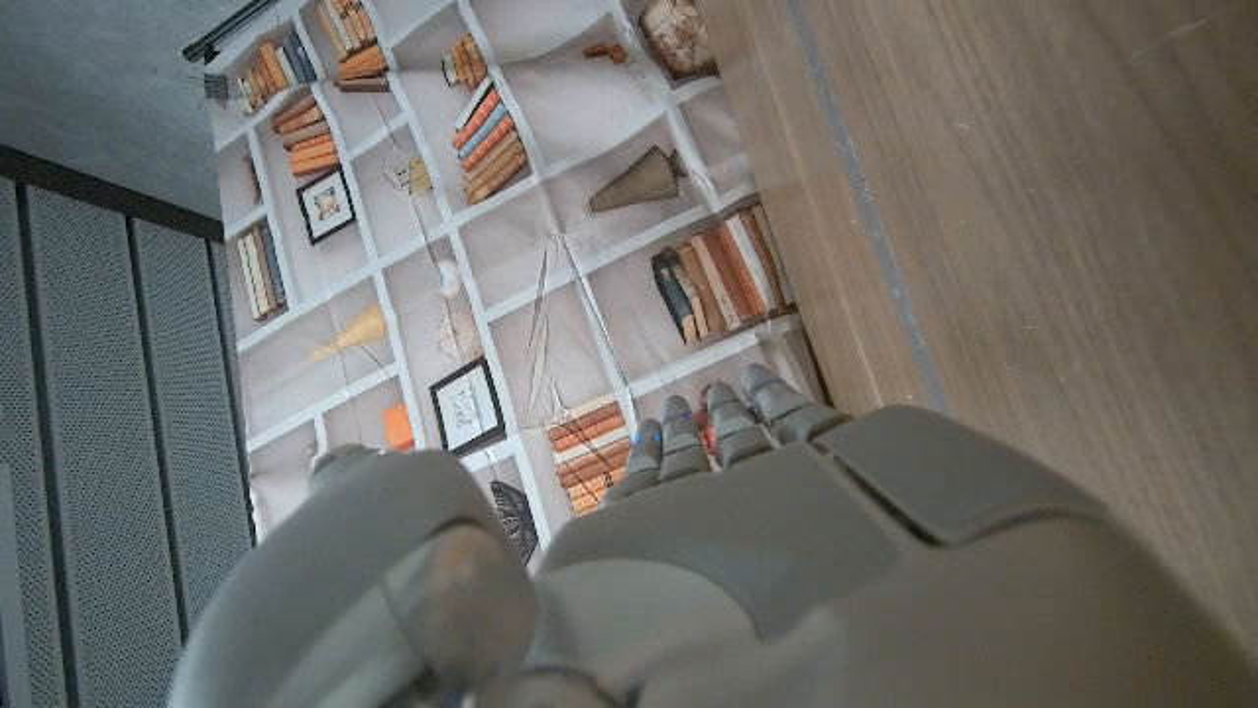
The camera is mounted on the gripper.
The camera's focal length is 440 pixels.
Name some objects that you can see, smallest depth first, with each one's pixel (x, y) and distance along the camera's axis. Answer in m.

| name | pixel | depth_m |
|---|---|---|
| bookshelf print backdrop | [413, 193] | 0.683 |
| black curtain rod | [203, 48] | 0.876 |
| grey perforated panel | [195, 423] | 1.240 |

